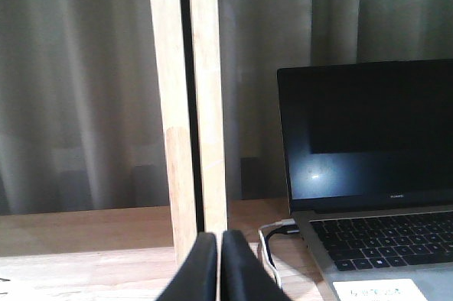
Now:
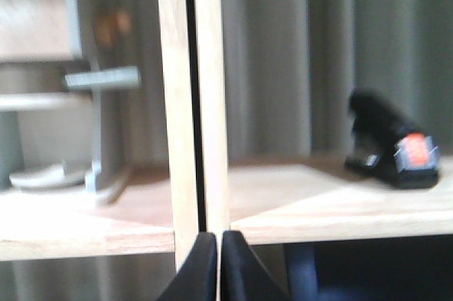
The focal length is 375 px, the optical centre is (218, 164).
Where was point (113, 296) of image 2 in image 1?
[98, 155]
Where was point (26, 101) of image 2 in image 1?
out of view
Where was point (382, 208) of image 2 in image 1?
out of view
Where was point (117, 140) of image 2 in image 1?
out of view
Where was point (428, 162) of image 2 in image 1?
out of view
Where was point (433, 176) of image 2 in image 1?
out of view
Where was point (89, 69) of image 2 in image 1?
out of view
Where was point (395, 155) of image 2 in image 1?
out of view
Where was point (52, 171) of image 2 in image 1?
out of view
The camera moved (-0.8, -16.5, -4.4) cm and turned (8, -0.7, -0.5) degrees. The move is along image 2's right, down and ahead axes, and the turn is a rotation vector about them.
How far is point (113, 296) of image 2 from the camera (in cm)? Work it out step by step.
Same point in image 1: (98, 155)
Lens distortion: small
Corrected for the turn = (98, 155) rotated by (-8, 0.7, 0.5) degrees = (102, 206)
Parallax in y = 206 - 296 = -90 px
Pixels from centre = 206 - 164 = 42 px
Depth = (focal length × move down - pixels from centre × move ahead) / parallax = (375 × (-16.5) - 42 × (-4.4)) / (-90) = (-6187.5 - (-184.8)) / (-90) = -6002.7 / (-90) = 66.7 cm
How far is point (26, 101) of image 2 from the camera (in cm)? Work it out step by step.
Same point in image 1: out of view, so can't triangulate
Depth ≈ 34.6 cm
